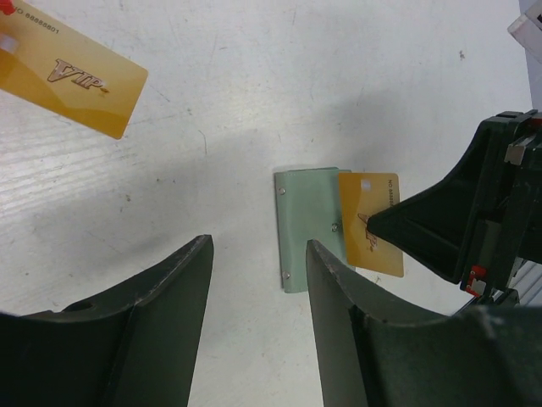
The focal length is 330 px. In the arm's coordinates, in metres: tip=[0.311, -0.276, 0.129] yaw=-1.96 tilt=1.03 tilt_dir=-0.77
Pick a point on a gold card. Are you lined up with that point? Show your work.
Gold card: pixel (53, 67)
Where the gripper would land if it went straight down: (183, 234)
Offset right in the image ~ -0.085 m
Offset up in the image ~ 0.104 m
Image right, in the arm's axes = (cos(yaw), sin(yaw)) = (cos(-1.96), sin(-1.96)) = (-0.379, -0.925)
Image up, in the arm's axes = (-sin(yaw), cos(yaw)) = (0.925, -0.379)
Move = offset right * image right + offset up * image up = -0.085 * (-0.379, -0.925) + 0.104 * (0.925, -0.379) = (0.128, 0.039) m
New position = tip + move = (0.311, -0.276) + (0.128, 0.039) = (0.439, -0.237) m
Distance to move = sqrt(0.128**2 + 0.039**2) = 0.134 m
Lined up (within 0.02 m)? 0.134 >= 0.02, so no
